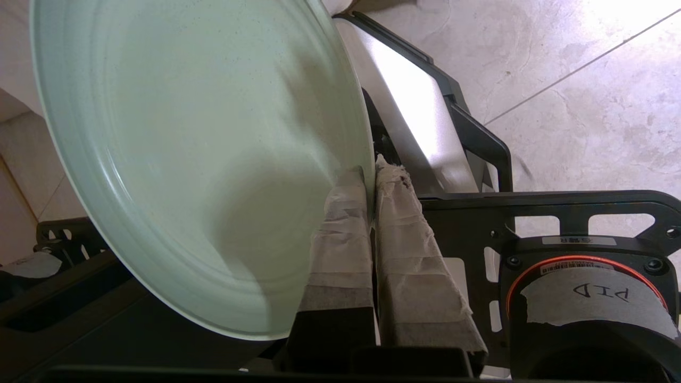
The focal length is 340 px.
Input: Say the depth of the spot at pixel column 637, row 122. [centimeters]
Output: 56.4
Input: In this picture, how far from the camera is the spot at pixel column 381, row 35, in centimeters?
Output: 44.7
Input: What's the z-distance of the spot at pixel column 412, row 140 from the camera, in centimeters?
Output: 46.1
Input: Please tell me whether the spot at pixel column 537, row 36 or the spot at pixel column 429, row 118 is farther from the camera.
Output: spot at pixel column 537, row 36
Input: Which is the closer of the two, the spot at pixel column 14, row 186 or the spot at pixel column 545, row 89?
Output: spot at pixel column 545, row 89
